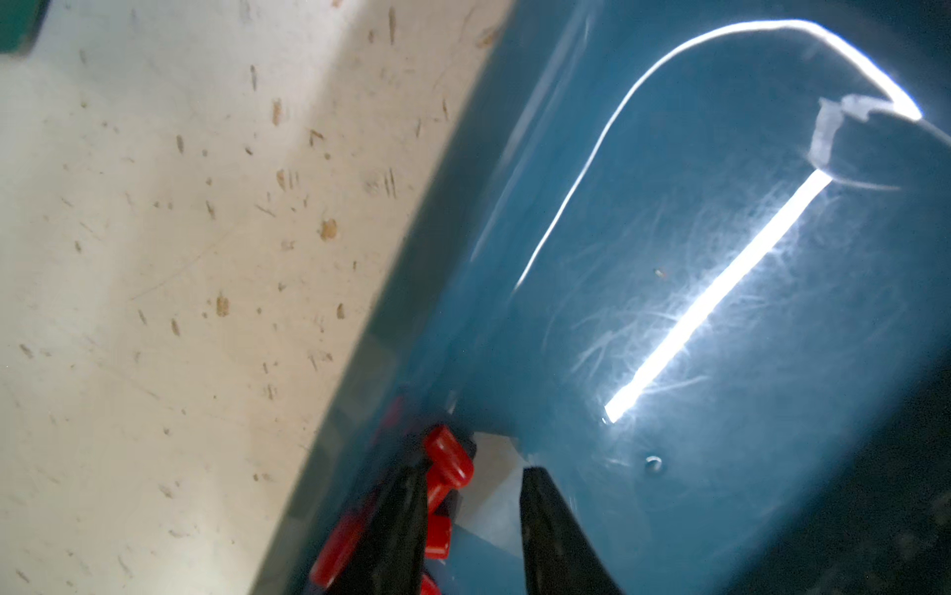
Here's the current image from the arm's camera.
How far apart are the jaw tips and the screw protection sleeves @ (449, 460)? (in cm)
1.0
